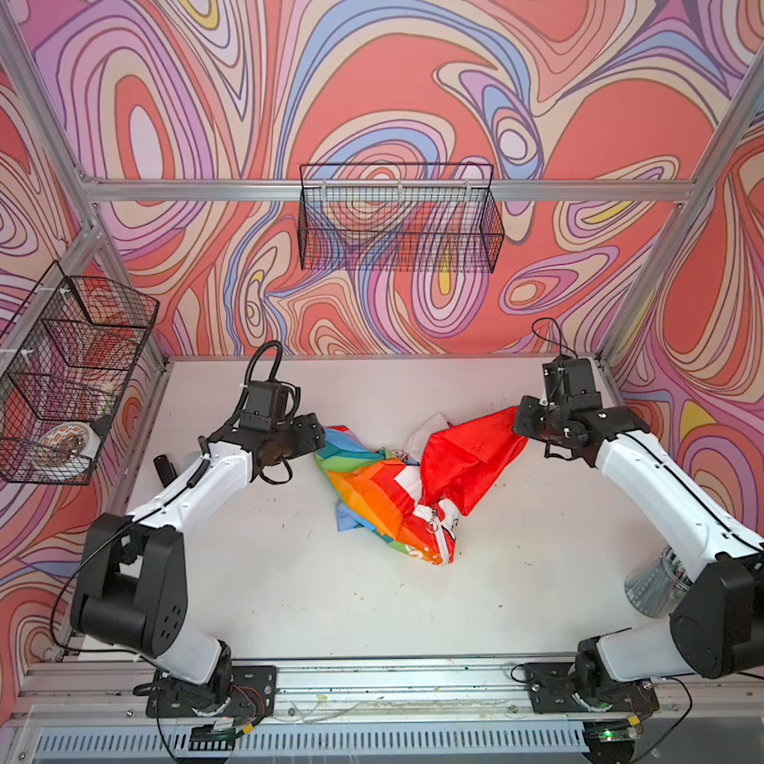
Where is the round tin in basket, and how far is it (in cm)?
(70, 446), 71.7 cm
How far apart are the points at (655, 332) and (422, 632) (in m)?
0.83
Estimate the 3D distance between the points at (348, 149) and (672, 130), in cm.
58.1
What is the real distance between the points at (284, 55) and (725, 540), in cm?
90.7
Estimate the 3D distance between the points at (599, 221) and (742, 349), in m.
0.37
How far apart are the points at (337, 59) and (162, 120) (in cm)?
33.0
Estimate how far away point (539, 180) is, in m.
0.92
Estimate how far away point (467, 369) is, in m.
1.20
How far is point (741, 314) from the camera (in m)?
0.82
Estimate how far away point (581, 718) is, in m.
0.73
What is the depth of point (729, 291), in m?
0.84
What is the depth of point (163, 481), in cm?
95.7
